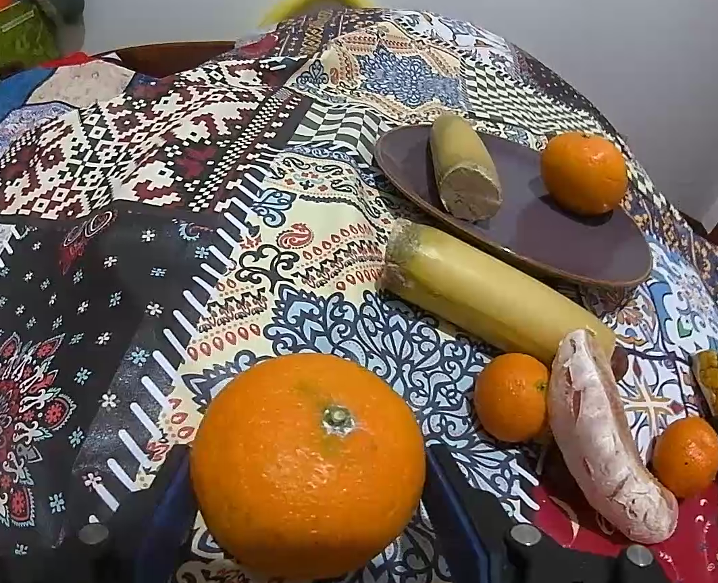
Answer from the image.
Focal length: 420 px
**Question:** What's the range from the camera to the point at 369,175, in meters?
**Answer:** roughly 0.234 meters

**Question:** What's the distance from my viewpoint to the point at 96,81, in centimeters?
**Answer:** roughly 63.8 centimeters

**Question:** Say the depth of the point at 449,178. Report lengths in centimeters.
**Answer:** roughly 21.0 centimeters

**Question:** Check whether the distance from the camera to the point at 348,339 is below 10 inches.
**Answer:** yes

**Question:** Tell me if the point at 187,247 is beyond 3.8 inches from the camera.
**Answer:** yes

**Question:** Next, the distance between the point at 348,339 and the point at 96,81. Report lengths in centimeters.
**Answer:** roughly 83.6 centimeters

